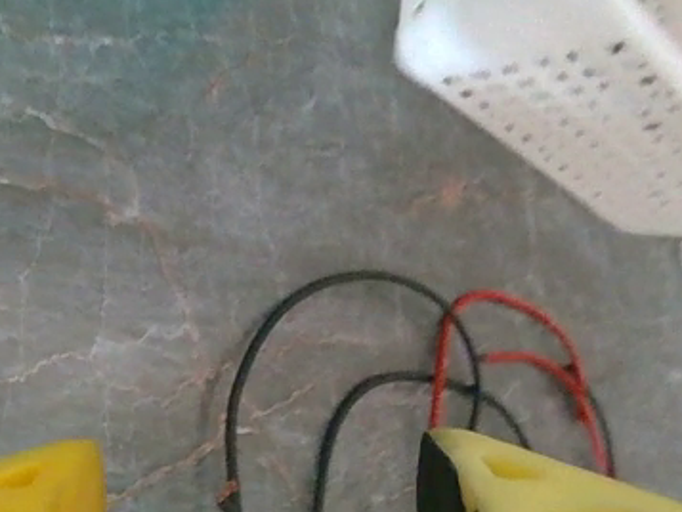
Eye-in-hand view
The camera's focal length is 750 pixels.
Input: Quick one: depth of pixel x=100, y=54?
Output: 0.211 m
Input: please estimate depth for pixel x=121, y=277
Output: 0.202 m
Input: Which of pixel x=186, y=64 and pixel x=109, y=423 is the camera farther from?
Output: Pixel x=186, y=64
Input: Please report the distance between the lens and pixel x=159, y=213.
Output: 0.216 m
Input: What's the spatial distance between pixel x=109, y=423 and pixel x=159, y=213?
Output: 0.061 m
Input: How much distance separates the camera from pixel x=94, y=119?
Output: 0.205 m
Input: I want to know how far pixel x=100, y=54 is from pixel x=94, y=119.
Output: 0.021 m
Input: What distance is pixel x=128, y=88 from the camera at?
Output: 0.216 m
